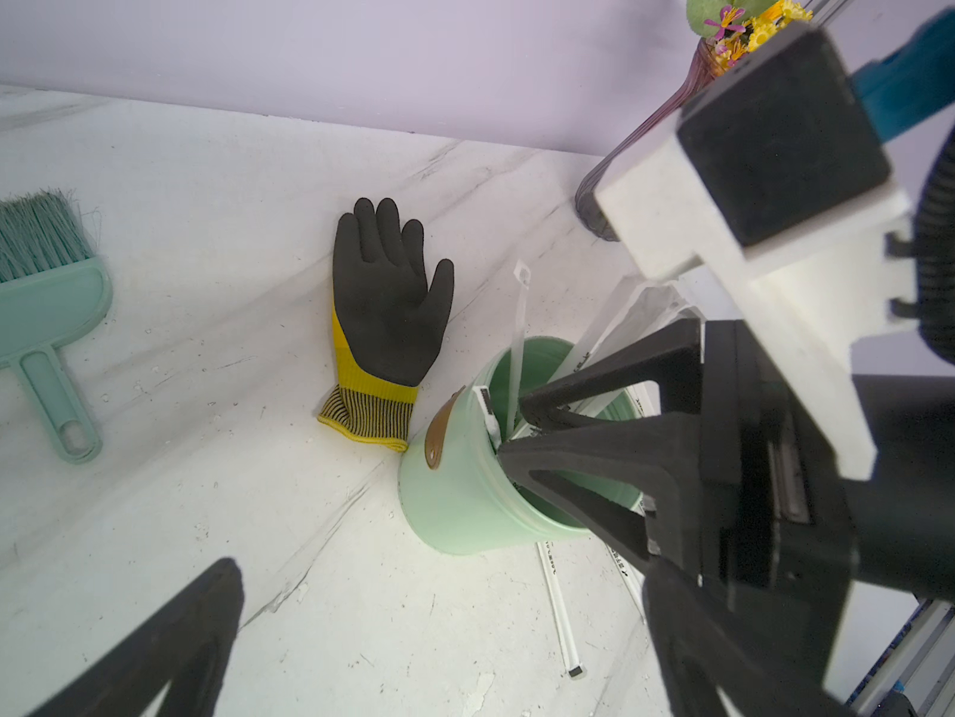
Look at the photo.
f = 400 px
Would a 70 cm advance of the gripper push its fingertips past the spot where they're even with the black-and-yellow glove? Yes.
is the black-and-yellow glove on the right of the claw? No.
